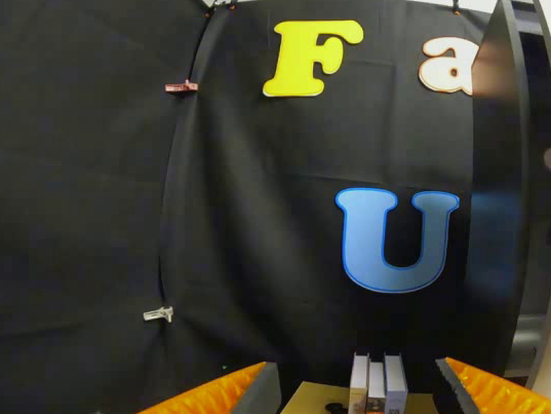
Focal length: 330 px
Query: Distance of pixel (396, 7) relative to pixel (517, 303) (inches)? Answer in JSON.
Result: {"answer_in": 41.7}
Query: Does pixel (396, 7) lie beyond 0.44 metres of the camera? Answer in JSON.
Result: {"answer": true}
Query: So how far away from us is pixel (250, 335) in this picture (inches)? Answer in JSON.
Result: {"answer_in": 36.1}
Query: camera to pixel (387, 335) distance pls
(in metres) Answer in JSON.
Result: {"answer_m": 0.789}
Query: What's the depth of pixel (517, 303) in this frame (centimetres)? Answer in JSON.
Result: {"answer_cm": 30.5}
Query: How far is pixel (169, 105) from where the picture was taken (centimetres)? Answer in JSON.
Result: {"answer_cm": 90.1}
